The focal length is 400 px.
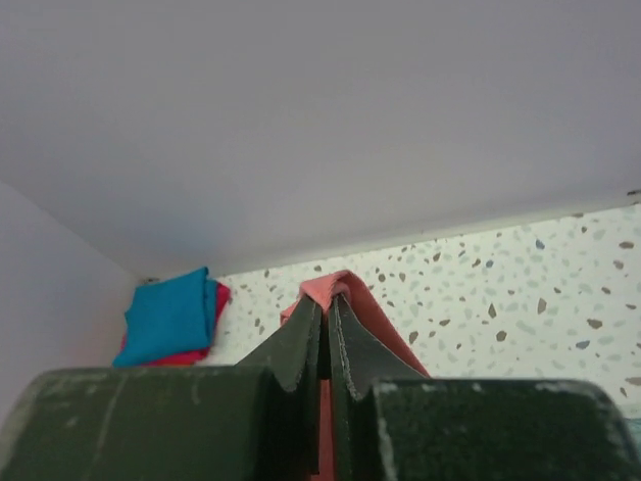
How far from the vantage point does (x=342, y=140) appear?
25.46 inches

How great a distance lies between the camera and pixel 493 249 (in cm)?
71.6

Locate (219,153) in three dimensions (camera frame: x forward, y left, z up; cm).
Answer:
(69.5, 17.2, 14.9)

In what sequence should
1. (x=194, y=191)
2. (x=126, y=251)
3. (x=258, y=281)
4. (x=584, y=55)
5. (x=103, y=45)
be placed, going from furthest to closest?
(x=126, y=251) → (x=258, y=281) → (x=194, y=191) → (x=103, y=45) → (x=584, y=55)

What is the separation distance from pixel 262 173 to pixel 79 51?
0.317 meters

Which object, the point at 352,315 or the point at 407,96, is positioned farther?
the point at 407,96

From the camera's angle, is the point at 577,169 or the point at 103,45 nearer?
the point at 103,45

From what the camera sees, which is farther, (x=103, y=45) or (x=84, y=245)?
(x=84, y=245)

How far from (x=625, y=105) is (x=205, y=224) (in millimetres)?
755

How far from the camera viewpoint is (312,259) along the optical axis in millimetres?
879

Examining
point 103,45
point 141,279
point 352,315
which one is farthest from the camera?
point 141,279

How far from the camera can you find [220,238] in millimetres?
898

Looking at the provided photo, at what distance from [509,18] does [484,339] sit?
453 mm

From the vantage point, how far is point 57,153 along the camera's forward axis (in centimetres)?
73.1

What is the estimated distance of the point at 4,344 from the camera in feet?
2.533

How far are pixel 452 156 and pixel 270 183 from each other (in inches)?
12.64

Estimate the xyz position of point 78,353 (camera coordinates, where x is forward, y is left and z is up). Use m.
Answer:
(0.902, 0.546, -0.255)

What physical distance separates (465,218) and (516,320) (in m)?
0.218

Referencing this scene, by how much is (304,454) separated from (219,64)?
58.8 centimetres

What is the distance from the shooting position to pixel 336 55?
0.534 m

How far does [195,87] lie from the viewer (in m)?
0.593

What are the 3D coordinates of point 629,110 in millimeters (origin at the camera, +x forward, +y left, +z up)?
(557, -438, 184)

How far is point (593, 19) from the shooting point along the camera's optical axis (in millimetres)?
468
